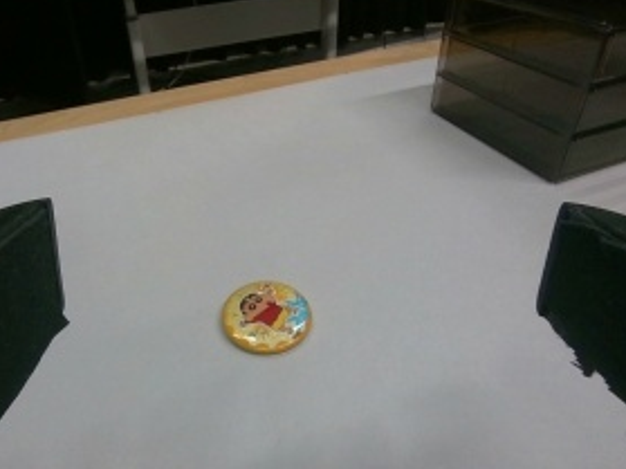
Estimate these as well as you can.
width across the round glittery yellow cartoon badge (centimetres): 4.3
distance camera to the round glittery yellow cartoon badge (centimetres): 23.8
